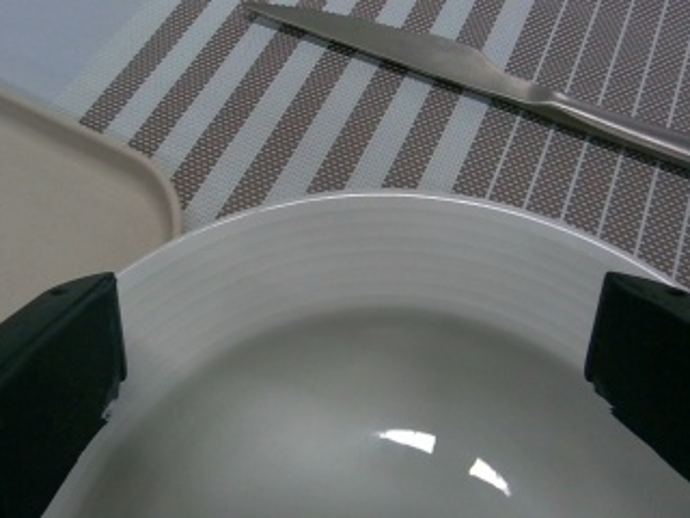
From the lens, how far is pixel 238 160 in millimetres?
164

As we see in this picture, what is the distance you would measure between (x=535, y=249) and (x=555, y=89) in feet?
0.322

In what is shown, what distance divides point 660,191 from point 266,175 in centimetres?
13.9

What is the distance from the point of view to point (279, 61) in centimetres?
18.3

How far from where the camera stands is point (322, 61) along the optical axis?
18.5cm

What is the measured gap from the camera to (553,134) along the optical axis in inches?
7.04

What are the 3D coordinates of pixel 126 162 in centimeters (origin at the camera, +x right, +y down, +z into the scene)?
(-7.4, -3.2, 15.2)

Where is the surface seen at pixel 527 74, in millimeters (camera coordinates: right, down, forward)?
(71, -73, 190)

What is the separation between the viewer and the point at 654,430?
0.080m

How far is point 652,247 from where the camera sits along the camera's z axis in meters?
0.164

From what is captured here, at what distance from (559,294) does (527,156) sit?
2.87 inches

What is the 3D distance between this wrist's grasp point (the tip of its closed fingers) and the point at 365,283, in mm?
8

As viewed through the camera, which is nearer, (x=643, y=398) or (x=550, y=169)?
(x=643, y=398)

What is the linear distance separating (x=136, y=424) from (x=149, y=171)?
0.268ft

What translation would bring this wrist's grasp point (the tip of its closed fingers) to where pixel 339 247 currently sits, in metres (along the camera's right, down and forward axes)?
(-0.002, -0.012, 0.007)

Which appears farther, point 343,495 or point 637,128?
point 637,128

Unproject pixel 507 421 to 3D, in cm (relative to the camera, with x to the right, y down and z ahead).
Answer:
(4.3, 4.3, 12.7)

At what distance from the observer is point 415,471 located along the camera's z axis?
12.4 cm

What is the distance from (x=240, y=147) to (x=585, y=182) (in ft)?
0.404

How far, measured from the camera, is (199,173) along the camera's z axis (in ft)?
0.528

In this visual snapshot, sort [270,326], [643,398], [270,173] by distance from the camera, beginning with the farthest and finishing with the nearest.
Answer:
[270,173]
[270,326]
[643,398]

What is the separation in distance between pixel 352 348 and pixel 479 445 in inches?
1.69

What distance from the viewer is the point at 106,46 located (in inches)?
7.07

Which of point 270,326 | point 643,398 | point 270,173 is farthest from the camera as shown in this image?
point 270,173

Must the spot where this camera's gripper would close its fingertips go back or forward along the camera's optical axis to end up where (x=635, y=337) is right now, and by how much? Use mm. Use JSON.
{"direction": "back", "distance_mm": 30}

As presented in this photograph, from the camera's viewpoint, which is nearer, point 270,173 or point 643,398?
point 643,398

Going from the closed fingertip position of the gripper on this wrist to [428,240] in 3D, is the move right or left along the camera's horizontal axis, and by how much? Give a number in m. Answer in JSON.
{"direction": "right", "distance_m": 0.021}
